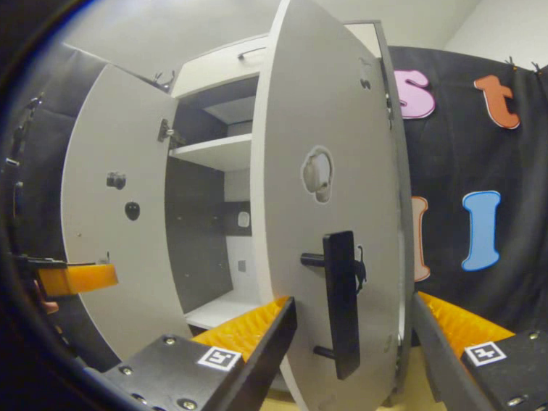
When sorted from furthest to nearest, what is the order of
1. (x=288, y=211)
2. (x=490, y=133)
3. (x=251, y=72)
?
(x=490, y=133)
(x=251, y=72)
(x=288, y=211)

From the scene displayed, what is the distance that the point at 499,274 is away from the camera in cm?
48.0

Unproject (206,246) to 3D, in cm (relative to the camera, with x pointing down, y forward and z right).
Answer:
(12.9, 64.1, -19.7)

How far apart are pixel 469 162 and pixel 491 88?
1.289 ft

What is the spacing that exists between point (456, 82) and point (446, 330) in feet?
3.02

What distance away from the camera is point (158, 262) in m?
0.46

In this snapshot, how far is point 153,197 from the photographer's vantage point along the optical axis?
0.46 metres

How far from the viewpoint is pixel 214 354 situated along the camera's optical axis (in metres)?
0.08

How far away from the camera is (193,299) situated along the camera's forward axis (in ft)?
1.79

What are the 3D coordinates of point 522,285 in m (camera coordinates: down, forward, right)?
(0.361, 0.427, 0.853)

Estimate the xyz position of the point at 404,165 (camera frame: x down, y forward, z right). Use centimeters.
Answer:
(-6.8, 29.9, 19.0)

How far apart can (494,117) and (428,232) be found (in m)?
0.55

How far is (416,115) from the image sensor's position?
60.5 centimetres

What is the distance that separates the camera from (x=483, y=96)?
0.49m

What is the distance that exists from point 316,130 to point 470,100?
0.78 m

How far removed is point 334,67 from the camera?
0.22 metres

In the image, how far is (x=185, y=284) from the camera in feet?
1.74

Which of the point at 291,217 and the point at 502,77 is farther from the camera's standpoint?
the point at 502,77

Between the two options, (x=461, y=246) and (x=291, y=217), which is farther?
(x=461, y=246)

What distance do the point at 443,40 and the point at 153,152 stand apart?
2.19 m

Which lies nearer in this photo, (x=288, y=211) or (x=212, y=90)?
(x=288, y=211)

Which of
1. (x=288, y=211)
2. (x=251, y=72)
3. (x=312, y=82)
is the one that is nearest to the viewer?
(x=288, y=211)

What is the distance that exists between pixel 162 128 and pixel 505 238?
1.06 metres
